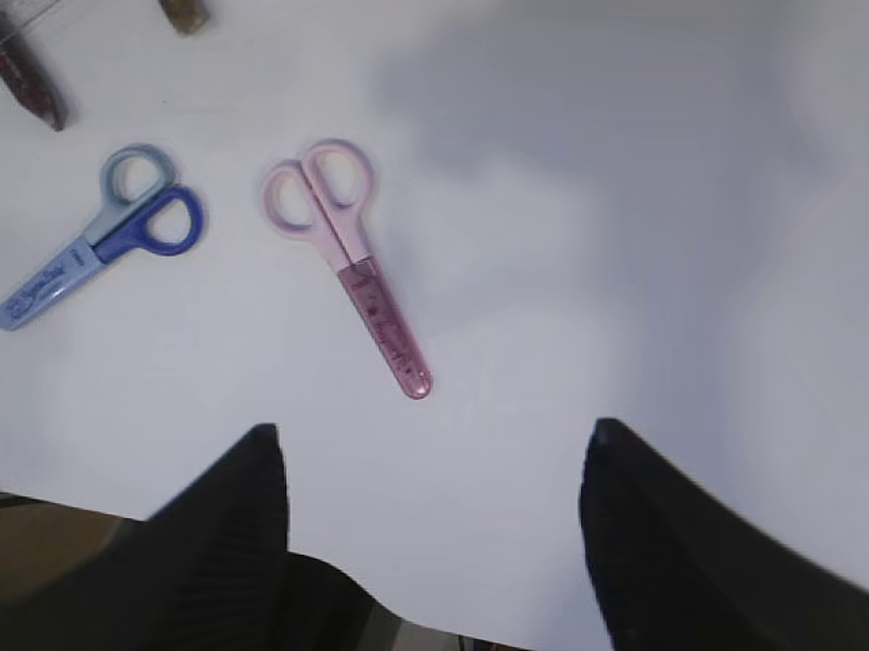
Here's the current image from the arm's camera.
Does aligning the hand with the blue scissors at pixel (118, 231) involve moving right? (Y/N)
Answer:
N
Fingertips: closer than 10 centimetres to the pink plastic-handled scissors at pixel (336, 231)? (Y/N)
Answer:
N
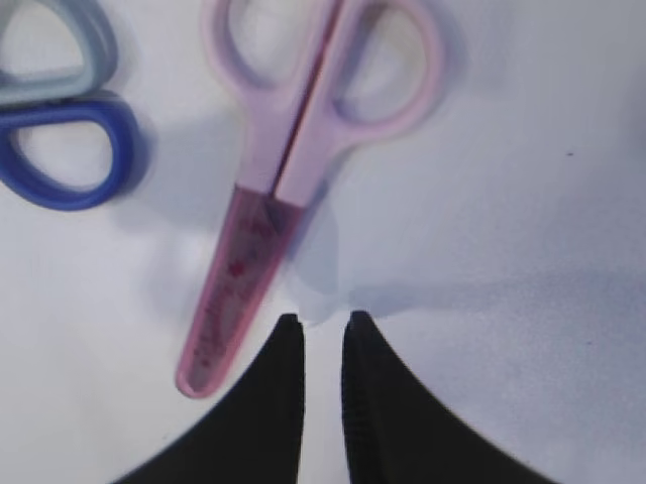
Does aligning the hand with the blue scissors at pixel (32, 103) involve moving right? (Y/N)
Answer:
N
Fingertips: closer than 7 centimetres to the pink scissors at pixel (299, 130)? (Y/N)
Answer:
Y
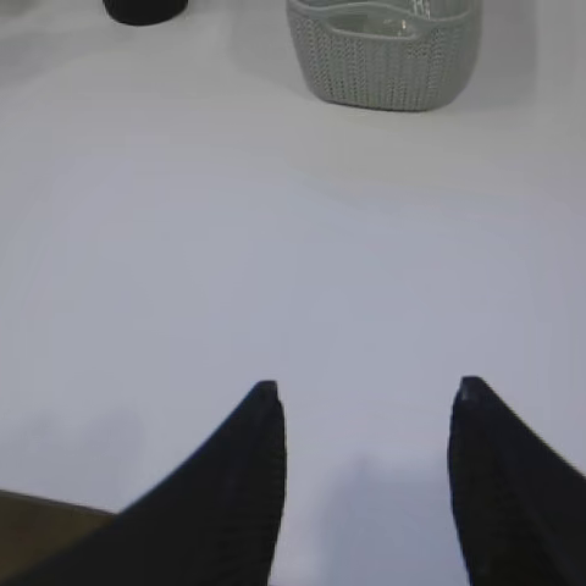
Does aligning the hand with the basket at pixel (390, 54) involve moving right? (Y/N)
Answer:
Y
